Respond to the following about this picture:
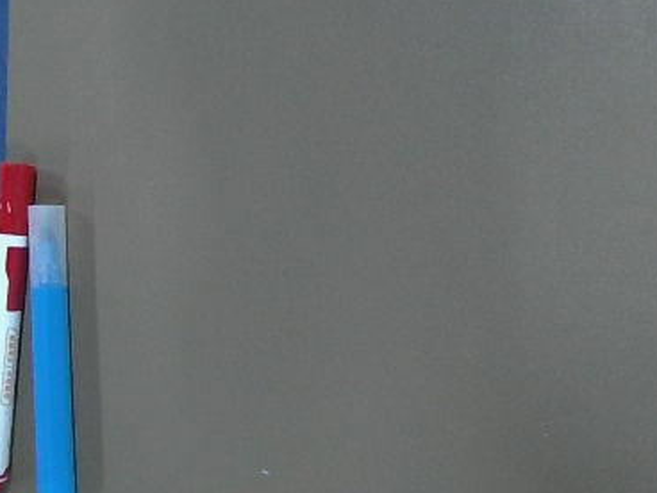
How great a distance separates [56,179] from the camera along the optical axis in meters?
0.370

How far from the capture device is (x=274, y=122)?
34.6 centimetres

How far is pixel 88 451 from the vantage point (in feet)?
1.198

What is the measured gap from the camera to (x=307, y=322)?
342 mm

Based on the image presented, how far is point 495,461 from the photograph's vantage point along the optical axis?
323mm

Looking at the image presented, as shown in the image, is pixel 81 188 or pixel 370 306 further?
pixel 81 188

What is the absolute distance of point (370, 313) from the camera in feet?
1.101

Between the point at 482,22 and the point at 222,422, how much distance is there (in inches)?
7.73

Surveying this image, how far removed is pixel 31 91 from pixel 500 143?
0.207m

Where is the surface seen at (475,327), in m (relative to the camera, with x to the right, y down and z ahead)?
(0.059, 0.032, 0.325)

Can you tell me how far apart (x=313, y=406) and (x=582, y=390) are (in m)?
0.109

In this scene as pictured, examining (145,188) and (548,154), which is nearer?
(548,154)

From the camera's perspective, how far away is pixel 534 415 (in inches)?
12.57

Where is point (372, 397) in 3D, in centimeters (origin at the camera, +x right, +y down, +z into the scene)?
(1.8, 6.2, 33.5)

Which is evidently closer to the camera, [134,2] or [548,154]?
[548,154]

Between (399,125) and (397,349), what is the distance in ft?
0.297

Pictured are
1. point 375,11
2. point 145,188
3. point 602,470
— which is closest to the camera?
point 602,470

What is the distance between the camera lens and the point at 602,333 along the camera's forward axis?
0.314 m

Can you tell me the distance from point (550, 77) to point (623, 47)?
0.029 metres

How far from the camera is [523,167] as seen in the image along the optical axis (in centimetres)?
32.2

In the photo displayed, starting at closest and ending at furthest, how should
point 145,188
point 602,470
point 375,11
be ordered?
point 602,470 → point 375,11 → point 145,188

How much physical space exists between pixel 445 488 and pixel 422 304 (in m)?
0.074

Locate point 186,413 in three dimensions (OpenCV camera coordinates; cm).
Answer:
(-6.0, 7.1, 35.4)
